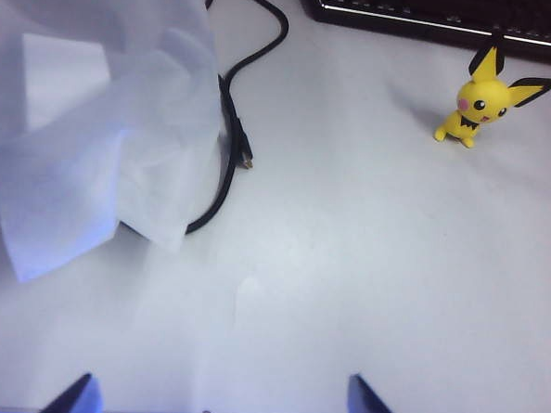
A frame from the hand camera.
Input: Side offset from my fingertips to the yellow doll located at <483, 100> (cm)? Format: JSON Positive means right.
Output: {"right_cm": 15.1}
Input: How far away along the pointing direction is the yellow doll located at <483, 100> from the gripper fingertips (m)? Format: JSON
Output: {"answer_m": 0.212}
